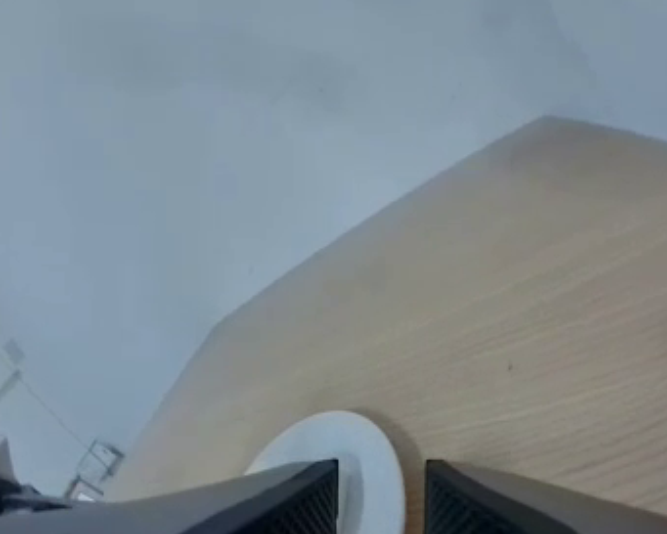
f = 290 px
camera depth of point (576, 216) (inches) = 8
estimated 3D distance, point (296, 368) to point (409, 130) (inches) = 18
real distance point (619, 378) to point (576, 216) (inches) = 6
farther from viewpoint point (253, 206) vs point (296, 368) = point (253, 206)
